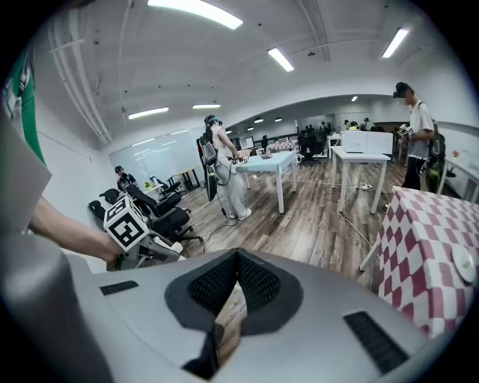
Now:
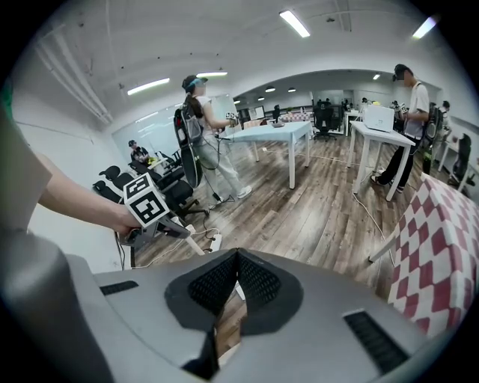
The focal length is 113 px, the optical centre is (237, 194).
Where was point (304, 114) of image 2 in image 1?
[289, 142]
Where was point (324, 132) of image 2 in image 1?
[309, 157]
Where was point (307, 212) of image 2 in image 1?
[297, 234]
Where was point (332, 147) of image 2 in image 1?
[317, 171]
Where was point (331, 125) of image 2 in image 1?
[314, 150]
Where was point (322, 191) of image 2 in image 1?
[309, 213]
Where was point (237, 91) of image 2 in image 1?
[229, 122]
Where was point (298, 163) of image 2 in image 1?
[286, 189]
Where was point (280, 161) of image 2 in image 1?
[269, 187]
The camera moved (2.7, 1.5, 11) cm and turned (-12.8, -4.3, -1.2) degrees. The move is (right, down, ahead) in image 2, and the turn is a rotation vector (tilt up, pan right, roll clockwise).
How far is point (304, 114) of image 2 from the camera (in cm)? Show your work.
Match in image 1: (289, 142)
Lens distortion: too large to triangulate
Estimated depth ≈ 248.1 cm
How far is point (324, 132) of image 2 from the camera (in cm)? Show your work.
Match in image 1: (309, 157)
Lens distortion: too large to triangulate
Estimated depth ≈ 238.0 cm
